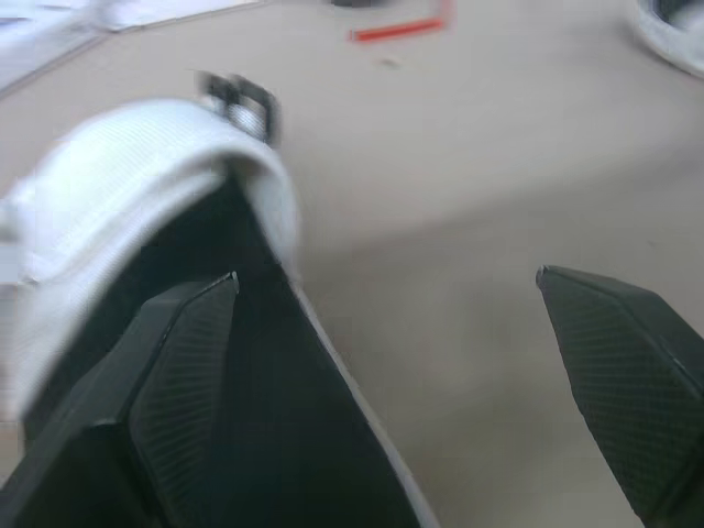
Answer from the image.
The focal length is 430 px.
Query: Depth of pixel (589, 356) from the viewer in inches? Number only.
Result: 3.2
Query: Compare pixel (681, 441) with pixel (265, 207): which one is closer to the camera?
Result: pixel (681, 441)
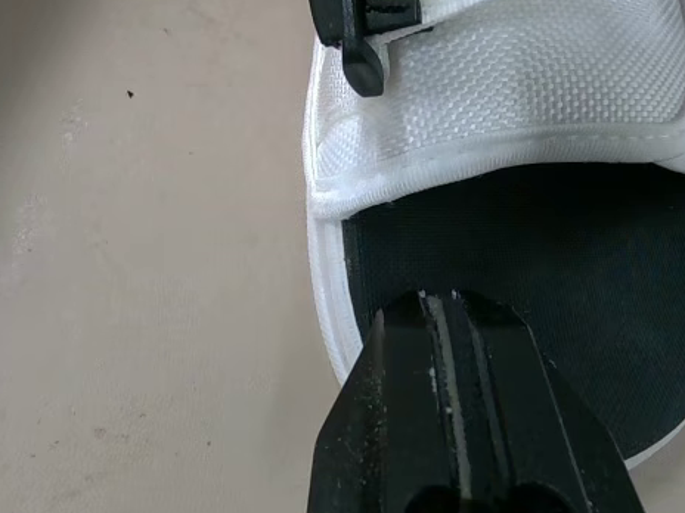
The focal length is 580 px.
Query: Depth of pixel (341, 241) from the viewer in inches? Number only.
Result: 4.0
